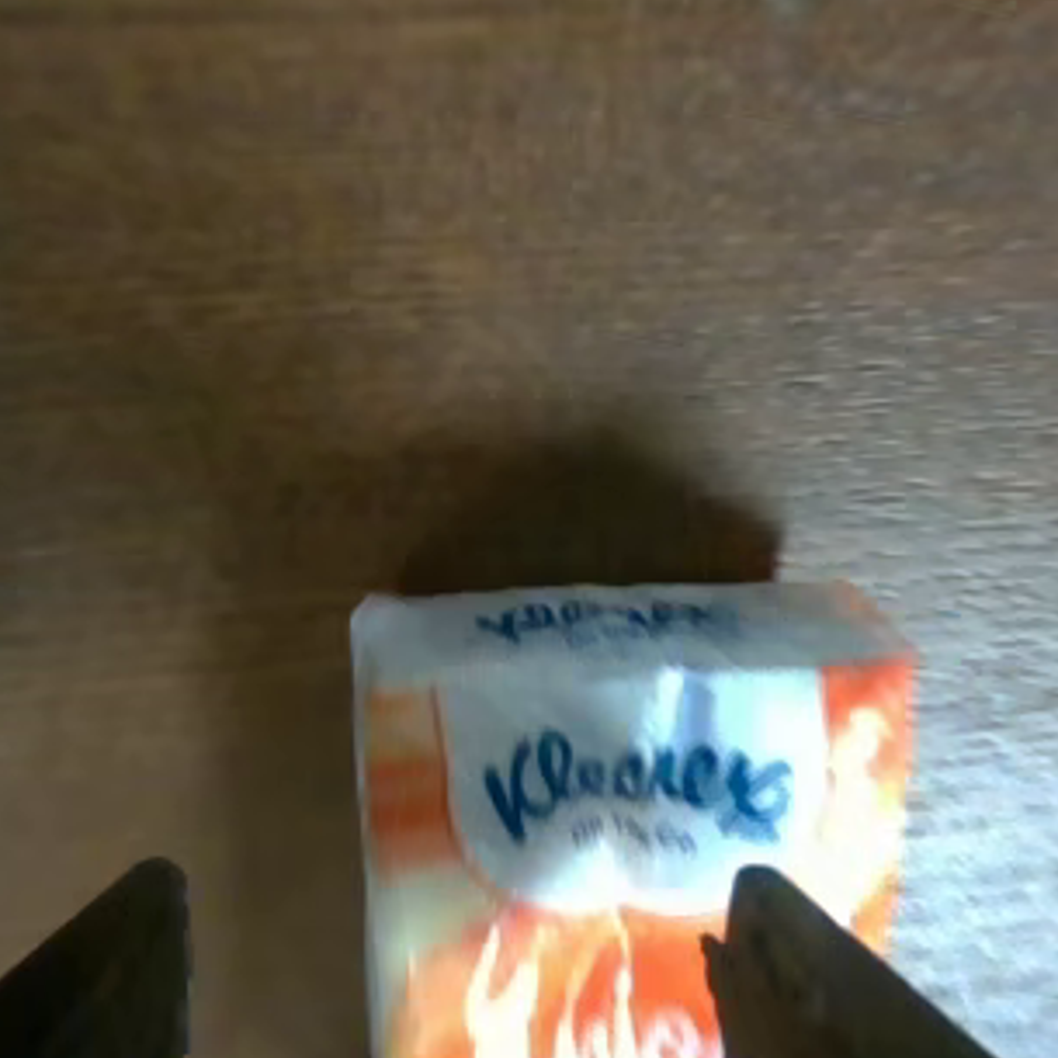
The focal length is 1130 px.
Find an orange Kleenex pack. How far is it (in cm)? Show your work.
Position in the image: (626, 740)
Edge pixels: (369, 866), (896, 857)
Size in the image = √((896 - 369)² + (866 - 857)²) = 527 px
Actual size ≈ 4.8 cm
Depth = focal length · actual size / size in the image = 1130 · 4.8 / 527 = 10.3 cm
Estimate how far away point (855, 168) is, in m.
0.12
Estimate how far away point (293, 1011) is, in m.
0.13
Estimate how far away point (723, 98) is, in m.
0.11
